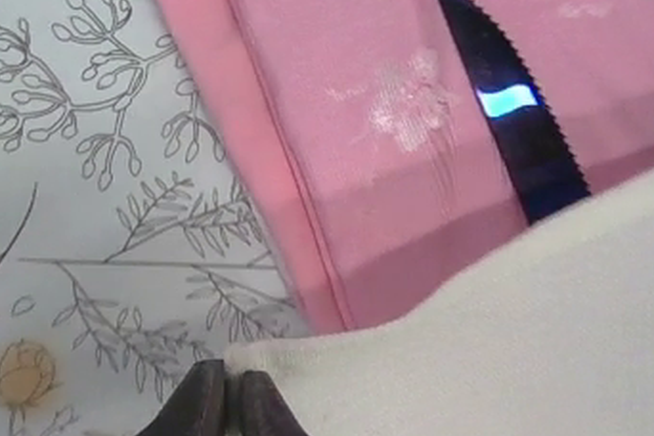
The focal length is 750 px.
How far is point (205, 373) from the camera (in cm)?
13.9
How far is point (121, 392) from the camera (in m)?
0.22
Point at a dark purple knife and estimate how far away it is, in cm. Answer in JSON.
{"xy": [513, 117], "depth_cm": 20.4}
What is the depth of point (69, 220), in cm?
21.0
